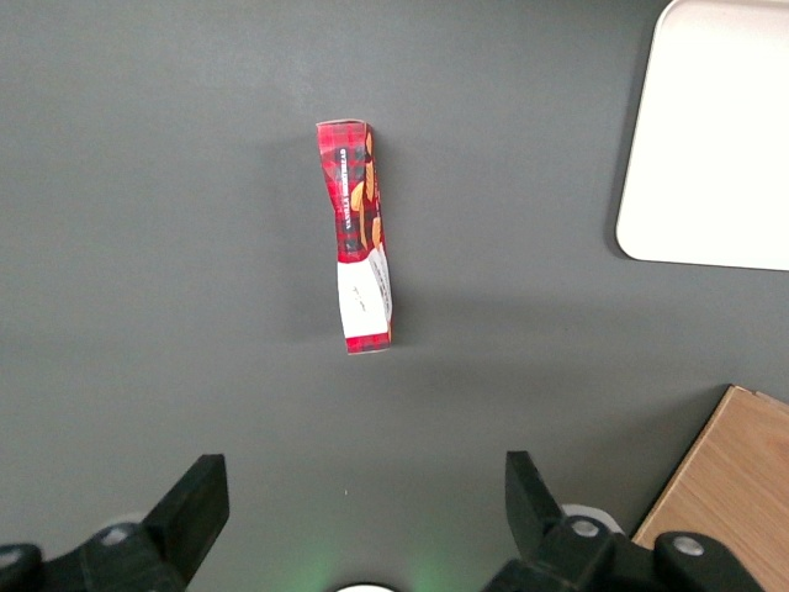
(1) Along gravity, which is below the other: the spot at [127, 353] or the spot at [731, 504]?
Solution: It's the spot at [127, 353].
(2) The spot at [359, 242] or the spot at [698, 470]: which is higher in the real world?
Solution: It's the spot at [359, 242].
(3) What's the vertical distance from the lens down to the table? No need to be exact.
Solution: The camera is at 52 cm.
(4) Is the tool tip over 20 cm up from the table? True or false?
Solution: True
